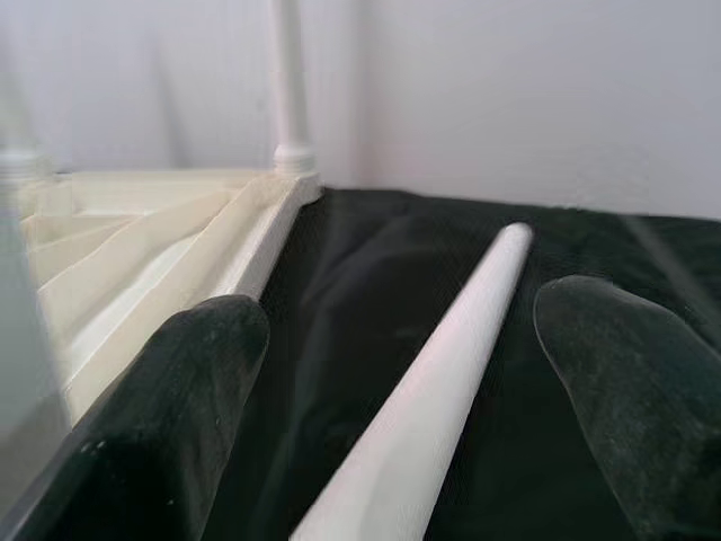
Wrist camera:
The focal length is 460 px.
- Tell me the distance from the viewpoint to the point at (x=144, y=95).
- The point at (x=144, y=95) sits about 59 centimetres away.
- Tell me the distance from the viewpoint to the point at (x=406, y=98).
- The point at (x=406, y=98) sits about 48 centimetres away.
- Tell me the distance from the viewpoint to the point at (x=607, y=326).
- The point at (x=607, y=326) sits about 7 centimetres away.
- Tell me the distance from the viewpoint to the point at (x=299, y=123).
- The point at (x=299, y=123) sits about 51 centimetres away.
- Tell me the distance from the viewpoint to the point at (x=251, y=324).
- The point at (x=251, y=324) sits about 9 centimetres away.
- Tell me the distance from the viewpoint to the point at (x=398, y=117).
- The point at (x=398, y=117) sits about 49 centimetres away.
